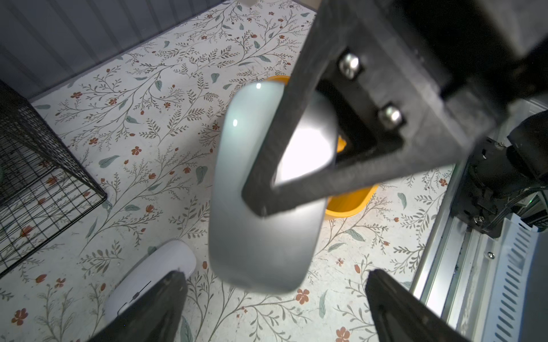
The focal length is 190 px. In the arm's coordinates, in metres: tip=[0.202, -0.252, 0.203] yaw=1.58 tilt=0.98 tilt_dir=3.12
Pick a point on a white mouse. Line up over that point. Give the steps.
White mouse: at (174, 257)
Going straight down, the gripper lands at: (274, 278)
Error right in the picture: about -0.126 m
Error up in the picture: about 0.029 m
Picture right, in the arm's axes = (cos(yaw), sin(yaw)) = (cos(1.58), sin(1.58)) = (-0.009, 1.000)
Picture up, in the arm's axes = (-sin(yaw), cos(yaw)) = (-1.000, -0.009)
Move = error right * picture right + error up * picture up = -0.126 * (-0.009, 1.000) + 0.029 * (-1.000, -0.009) = (-0.028, -0.126) m
Goal = tip + move = (0.202, -0.252) + (-0.028, -0.126) = (0.174, -0.378) m
Distance to move = sqrt((-0.028)^2 + (-0.126)^2) = 0.129 m
Lined up to begin with (within 0.02 m)? 0.129 >= 0.02, so no
